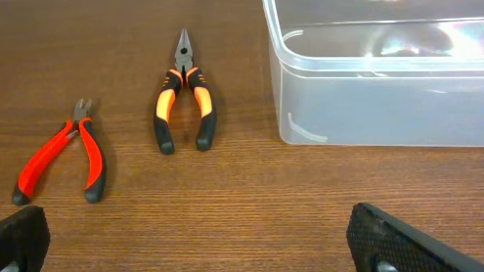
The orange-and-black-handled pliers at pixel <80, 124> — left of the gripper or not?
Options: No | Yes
Yes
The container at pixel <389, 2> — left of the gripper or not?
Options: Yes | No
No
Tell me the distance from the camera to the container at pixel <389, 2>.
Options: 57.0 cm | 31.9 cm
31.9 cm
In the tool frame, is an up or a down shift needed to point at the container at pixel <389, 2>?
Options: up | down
up
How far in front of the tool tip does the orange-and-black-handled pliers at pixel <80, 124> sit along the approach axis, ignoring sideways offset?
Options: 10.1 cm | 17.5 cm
17.5 cm
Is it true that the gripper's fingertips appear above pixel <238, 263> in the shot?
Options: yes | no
yes
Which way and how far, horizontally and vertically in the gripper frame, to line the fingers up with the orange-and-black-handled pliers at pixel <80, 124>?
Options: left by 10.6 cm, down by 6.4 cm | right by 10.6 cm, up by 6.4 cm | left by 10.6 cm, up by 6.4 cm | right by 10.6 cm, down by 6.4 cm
left by 10.6 cm, down by 6.4 cm
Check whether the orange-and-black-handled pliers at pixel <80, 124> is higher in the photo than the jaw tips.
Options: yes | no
yes
